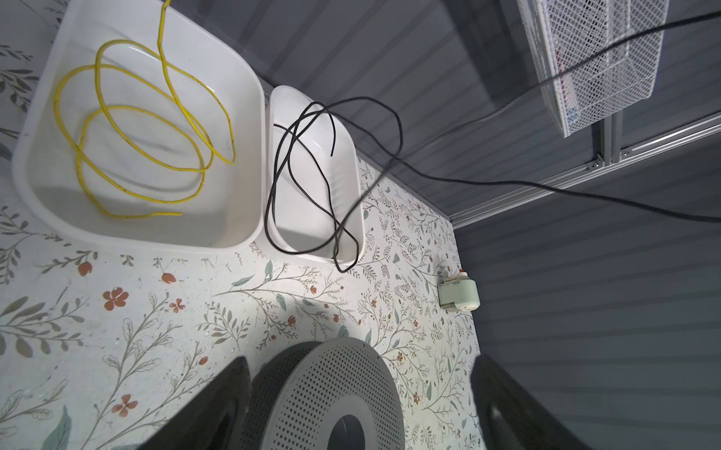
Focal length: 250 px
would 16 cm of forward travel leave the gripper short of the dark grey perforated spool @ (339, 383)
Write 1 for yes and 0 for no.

0

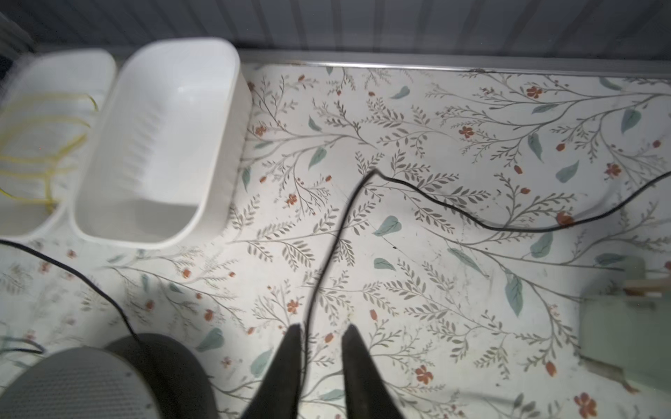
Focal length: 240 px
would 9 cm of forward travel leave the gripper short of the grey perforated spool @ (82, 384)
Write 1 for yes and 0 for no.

0

